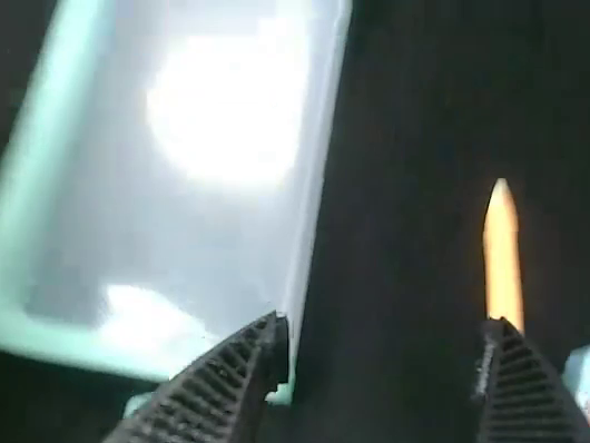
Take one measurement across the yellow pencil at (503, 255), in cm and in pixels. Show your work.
Actual span ≈ 1.2 cm
Edges: (483, 256), (518, 255)
Span in pixels = √((518 - 483)² + (256 - 255)²) = 35 px
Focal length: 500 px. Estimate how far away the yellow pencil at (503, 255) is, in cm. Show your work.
Depth = focal length × actual span / span in pixels = 500 × 1.2 / 35 = 17.1 cm
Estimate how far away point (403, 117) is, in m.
0.205
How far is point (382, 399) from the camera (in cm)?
17.5
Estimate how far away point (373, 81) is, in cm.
21.1
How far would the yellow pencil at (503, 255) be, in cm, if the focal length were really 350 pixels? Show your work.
Depth = focal length × actual span / span in pixels = 350 × 1.2 / 35 = 12.0 cm
